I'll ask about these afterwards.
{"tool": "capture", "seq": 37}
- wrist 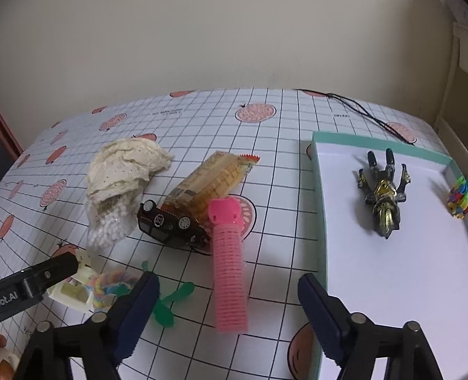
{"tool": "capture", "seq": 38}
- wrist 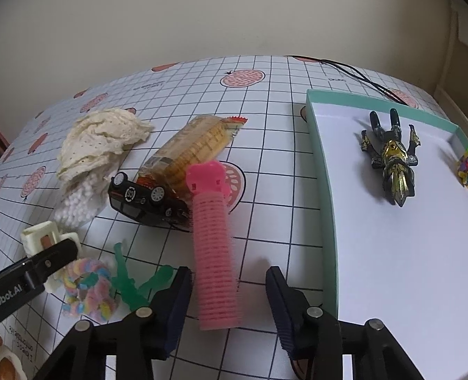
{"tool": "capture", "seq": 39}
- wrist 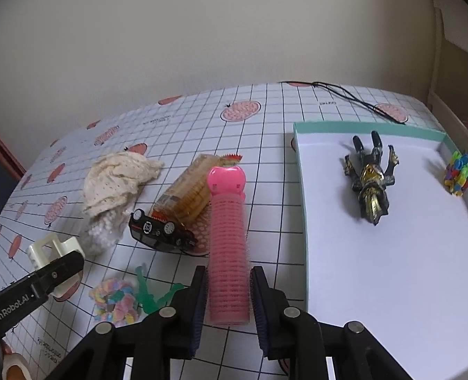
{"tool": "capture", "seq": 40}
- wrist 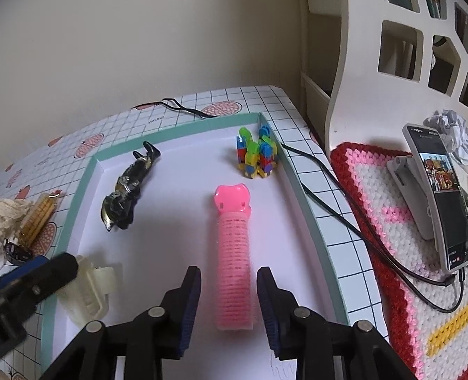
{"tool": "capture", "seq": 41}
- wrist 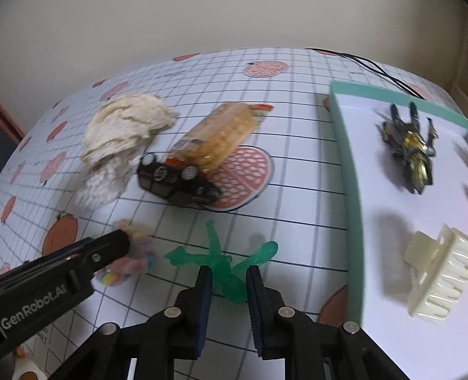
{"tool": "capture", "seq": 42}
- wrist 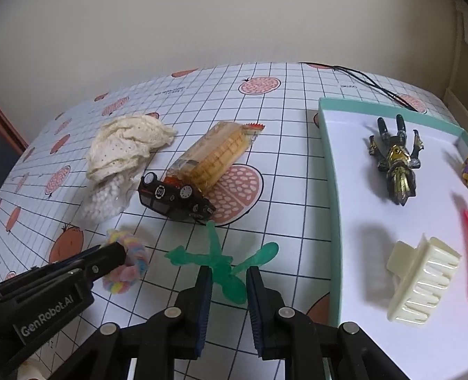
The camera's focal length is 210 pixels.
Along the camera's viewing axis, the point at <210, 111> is 28.0 centimetres out.
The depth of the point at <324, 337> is 6.0 centimetres.
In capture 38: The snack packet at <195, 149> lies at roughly 16.2 centimetres from the camera.
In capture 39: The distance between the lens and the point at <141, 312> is 15.1 centimetres.
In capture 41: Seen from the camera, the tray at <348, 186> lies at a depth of 13.7 centimetres.
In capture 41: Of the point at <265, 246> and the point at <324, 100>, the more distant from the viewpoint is the point at <324, 100>.
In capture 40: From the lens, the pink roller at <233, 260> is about 13.1 centimetres away.
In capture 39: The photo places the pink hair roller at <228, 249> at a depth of 11.7 centimetres.
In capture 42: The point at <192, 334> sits 6.3 centimetres from the camera.
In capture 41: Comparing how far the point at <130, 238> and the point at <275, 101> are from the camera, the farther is the point at <275, 101>.
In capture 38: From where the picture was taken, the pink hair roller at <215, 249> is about 11.3 centimetres away.
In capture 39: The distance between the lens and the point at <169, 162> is 28.1 centimetres.
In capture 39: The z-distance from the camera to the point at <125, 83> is 49.8 centimetres.
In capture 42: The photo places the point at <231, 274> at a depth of 12.1 centimetres.
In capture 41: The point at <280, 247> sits 13.2 centimetres from the camera.
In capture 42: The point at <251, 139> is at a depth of 20.7 centimetres.
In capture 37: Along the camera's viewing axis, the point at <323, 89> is 42.5 centimetres out.
